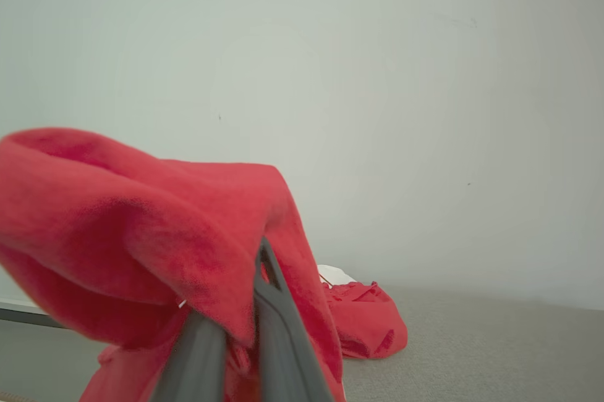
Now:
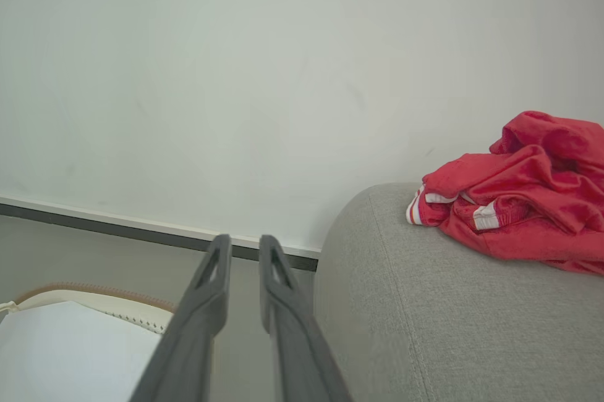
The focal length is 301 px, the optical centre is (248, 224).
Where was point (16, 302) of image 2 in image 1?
out of view
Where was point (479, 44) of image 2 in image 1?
[305, 163]
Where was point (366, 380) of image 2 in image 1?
out of view
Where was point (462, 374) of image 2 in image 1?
out of view
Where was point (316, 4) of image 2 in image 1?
[177, 128]
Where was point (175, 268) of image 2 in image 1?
[58, 353]
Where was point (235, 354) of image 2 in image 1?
out of view
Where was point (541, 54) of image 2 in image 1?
[352, 170]
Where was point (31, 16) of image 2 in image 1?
out of view
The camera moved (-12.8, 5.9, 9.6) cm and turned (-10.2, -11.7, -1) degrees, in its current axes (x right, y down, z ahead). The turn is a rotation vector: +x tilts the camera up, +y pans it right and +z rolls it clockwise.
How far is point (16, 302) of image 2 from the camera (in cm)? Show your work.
Match in image 1: out of view, so can't triangulate
Depth ≈ 45.9 cm
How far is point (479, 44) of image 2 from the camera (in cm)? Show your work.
Match in image 1: (305, 163)
Lens distortion: too large to triangulate
Depth ≈ 46.5 cm
